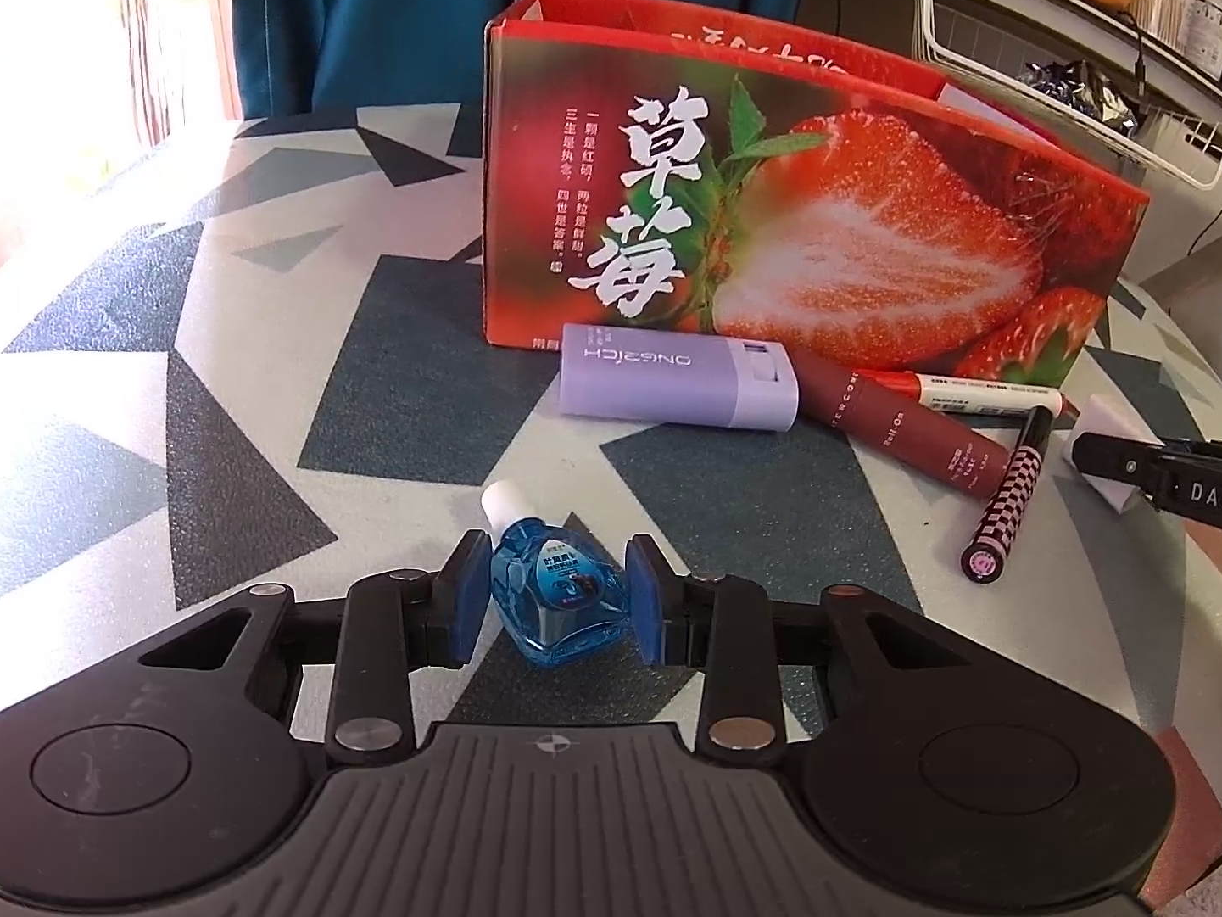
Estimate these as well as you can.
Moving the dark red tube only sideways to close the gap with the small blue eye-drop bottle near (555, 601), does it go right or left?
left
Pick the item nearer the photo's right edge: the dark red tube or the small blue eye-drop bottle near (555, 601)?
the dark red tube
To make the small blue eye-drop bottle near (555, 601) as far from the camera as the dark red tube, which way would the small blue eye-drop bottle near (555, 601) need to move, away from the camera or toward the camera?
away from the camera
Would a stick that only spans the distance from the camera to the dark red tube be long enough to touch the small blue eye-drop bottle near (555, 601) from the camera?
yes
